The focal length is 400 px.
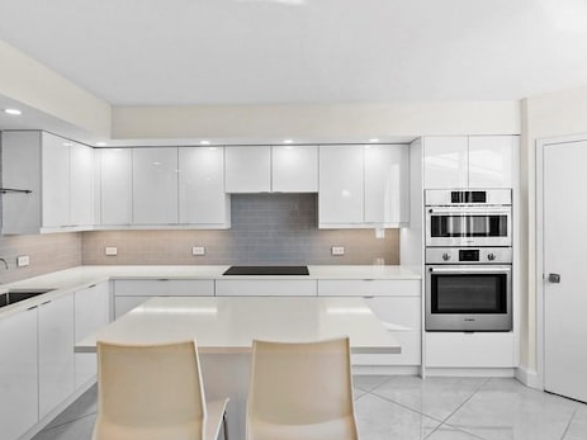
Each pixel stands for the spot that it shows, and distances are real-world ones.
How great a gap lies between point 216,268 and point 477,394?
8.71ft

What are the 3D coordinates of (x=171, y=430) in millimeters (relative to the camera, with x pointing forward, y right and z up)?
(1469, -456, -786)

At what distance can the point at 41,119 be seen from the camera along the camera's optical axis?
2.85 metres

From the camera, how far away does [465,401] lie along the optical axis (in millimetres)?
3208

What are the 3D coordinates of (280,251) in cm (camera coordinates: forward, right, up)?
(432, -14, -35)

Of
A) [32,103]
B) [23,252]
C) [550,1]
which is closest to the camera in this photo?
[550,1]

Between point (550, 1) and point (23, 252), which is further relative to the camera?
point (23, 252)

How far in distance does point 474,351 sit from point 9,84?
13.5ft

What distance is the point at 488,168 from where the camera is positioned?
11.9ft

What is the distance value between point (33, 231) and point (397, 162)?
3315 millimetres

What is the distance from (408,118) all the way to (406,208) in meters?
0.87

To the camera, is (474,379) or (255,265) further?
(255,265)

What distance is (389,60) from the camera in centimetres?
261

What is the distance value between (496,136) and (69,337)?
393 centimetres

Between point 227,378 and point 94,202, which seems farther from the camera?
point 94,202

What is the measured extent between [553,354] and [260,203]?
117 inches

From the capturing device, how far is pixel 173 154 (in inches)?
155

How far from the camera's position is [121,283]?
12.0ft

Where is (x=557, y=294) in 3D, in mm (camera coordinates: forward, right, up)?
(3349, 2166, -615)

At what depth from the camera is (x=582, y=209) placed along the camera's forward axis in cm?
320

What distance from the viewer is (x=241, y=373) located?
6.38 feet

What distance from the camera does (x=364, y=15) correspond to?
79.0 inches

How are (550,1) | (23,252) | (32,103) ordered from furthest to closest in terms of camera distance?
(23,252), (32,103), (550,1)
